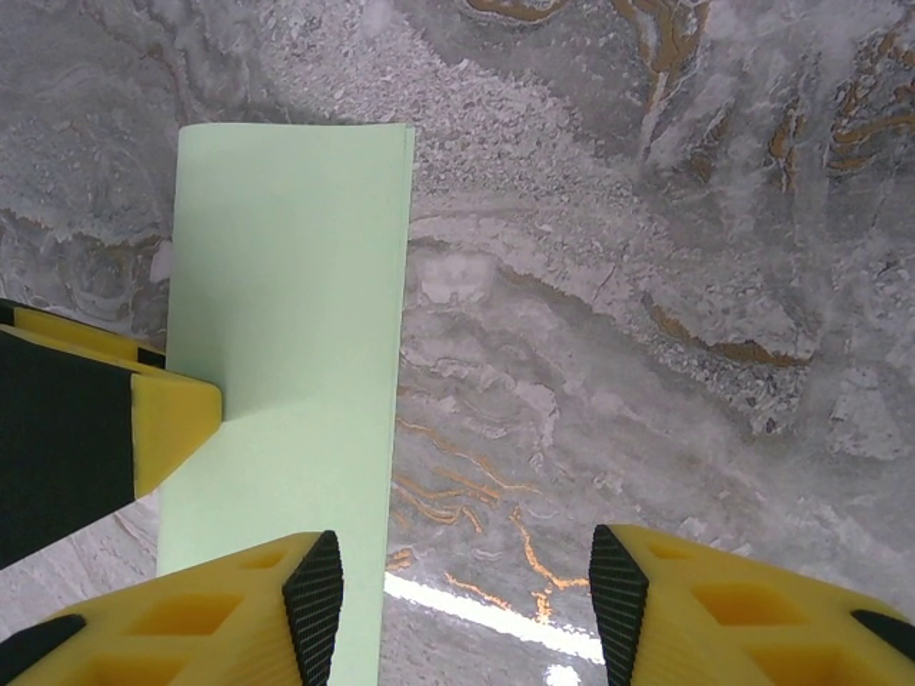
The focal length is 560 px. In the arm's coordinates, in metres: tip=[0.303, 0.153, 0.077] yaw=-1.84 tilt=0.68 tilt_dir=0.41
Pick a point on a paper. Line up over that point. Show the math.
Paper: pixel (288, 286)
Where the gripper would land: (573, 488)
Gap right in the image ≈ -0.099 m
Gap up in the image ≈ 0.065 m
Image right, in the arm's axes = (cos(yaw), sin(yaw)) = (cos(-1.84), sin(-1.84)) = (-0.266, -0.964)
Image up, in the arm's axes = (-sin(yaw), cos(yaw)) = (0.964, -0.266)
Move = gap right × image right + gap up × image up = -0.099 × (-0.266, -0.964) + 0.065 × (0.964, -0.266) = (0.089, 0.078) m
New position = tip + move = (0.303, 0.153) + (0.089, 0.078) = (0.392, 0.231) m
Length of the move = √(0.089² + 0.078²) = 0.118 m
Already lined up (within 0.02 m)? 0.118 ≥ 0.02, so no
